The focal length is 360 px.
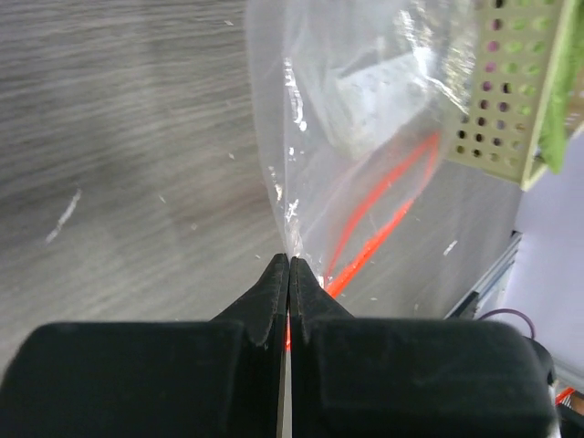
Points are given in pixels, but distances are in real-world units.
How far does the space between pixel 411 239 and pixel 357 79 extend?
0.210 m

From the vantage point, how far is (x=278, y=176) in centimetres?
21.6

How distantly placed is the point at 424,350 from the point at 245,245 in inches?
7.53

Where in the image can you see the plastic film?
[306, 192]

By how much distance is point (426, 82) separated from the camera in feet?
0.901

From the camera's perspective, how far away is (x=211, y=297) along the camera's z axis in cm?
21.5

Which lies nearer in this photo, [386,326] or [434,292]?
[386,326]

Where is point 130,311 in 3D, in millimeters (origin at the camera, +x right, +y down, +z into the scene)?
(-83, 46, 181)

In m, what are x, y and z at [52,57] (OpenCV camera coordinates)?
(-0.085, -0.058, 0.125)

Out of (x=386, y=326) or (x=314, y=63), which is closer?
(x=386, y=326)

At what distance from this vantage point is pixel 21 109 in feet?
0.406

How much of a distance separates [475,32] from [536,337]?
31.53 inches

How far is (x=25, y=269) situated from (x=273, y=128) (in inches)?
5.28

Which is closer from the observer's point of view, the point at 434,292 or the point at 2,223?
the point at 2,223

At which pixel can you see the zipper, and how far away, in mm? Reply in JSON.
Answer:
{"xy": [369, 247], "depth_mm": 324}

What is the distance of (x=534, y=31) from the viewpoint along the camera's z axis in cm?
25.0

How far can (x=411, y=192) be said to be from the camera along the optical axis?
34.0 cm

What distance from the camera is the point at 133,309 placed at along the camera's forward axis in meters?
0.182

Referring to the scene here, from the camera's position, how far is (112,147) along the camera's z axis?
5.85 inches
